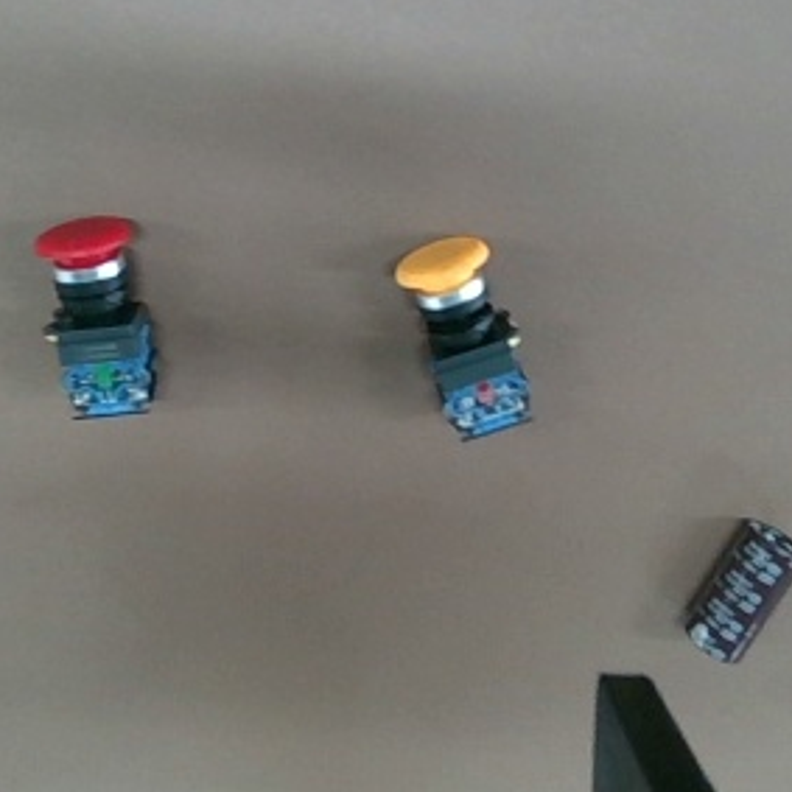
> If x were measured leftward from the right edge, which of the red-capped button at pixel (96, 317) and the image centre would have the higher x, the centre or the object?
The object.
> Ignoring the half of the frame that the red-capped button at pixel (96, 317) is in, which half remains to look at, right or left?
Right.
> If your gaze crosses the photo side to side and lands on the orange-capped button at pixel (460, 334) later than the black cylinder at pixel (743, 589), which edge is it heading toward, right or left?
Left.
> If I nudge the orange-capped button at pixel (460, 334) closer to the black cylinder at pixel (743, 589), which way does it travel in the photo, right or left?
Right.
